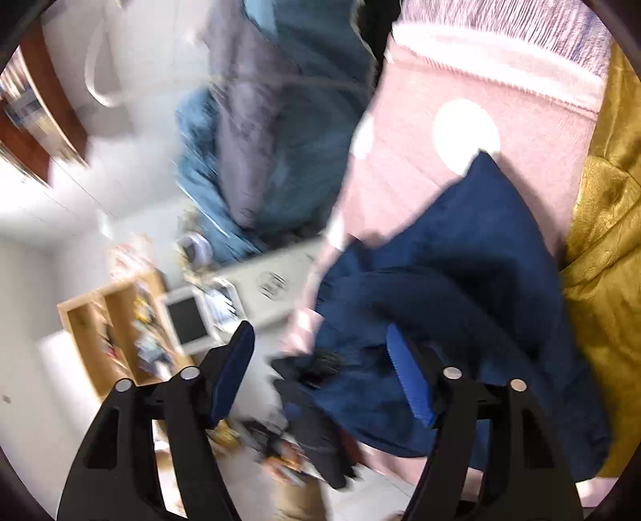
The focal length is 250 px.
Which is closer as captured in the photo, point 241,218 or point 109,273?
point 241,218

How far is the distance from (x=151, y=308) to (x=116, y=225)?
139.2 cm

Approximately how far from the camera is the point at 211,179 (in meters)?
1.38

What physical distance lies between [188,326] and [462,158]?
1.53 meters

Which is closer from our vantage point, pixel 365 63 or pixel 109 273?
pixel 365 63

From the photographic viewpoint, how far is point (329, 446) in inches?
24.33

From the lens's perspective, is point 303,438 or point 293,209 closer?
point 303,438

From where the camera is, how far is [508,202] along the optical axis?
13.4 centimetres

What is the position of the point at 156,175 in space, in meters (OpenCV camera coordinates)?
(-1.325, -0.688, 1.601)

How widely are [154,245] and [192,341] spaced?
141.4 centimetres

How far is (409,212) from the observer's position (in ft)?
0.88

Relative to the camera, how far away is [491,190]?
0.474 ft

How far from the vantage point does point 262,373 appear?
60.92 inches

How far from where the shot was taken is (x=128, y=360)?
124.1 cm

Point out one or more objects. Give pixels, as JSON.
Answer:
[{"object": "gold cushion", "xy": [601, 257]}]

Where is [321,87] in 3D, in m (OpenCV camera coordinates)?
(0.003, -0.420, 0.496)

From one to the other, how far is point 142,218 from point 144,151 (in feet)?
3.83

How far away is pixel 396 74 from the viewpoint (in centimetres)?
19.7
